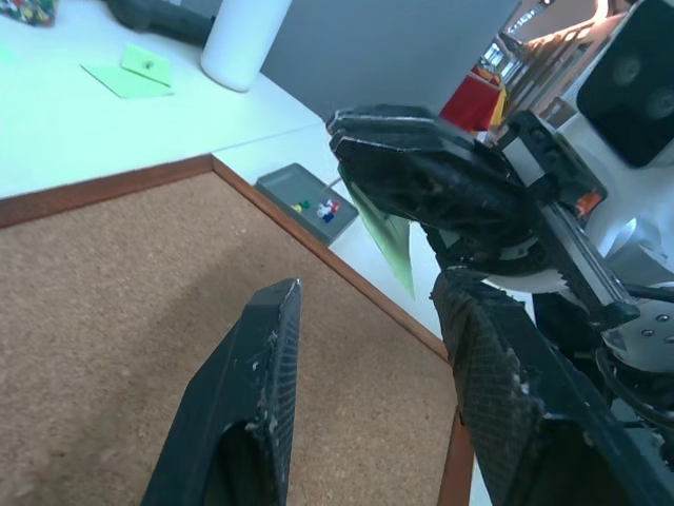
If I'm looking through this camera, how far away is the spot at pixel (468,57)? [m]
0.674 m

Work out whether the spot at pixel (368,336) or the spot at pixel (87,425) is the more distant one.
The spot at pixel (368,336)

Which is nearest the camera out of the spot at pixel (238,26) and the spot at pixel (251,185)?
The spot at pixel (251,185)

Is distance camera to the note at pixel (383,226) smaller than 0.06 m? Return a boolean.
False

I'd like the distance from the camera to the spot at pixel (351,461). [m]
0.212 m

